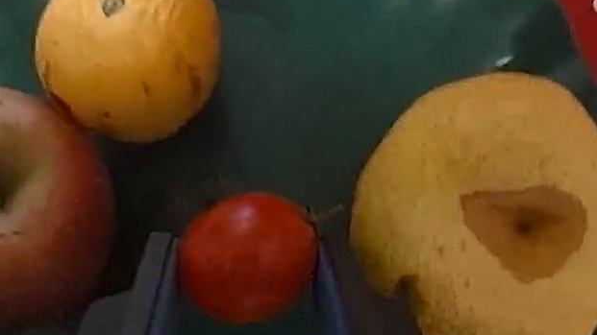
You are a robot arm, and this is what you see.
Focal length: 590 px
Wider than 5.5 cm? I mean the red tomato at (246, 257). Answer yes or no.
No

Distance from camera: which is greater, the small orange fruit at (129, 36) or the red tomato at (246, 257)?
small orange fruit

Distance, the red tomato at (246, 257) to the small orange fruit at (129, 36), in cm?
6.2

